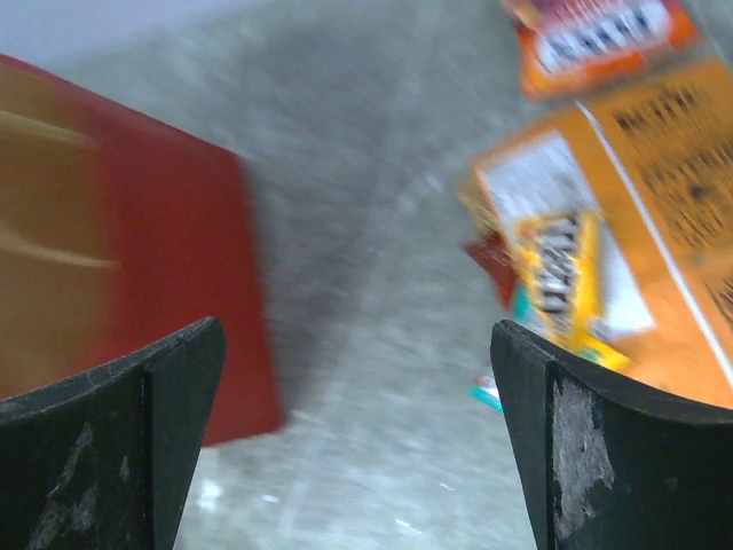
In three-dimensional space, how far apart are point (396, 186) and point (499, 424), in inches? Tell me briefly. approx 9.4 inches
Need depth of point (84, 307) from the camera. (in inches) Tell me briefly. It's roughly 10.8 inches from the lens.
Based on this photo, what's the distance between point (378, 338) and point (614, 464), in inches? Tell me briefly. My estimate is 14.3 inches.
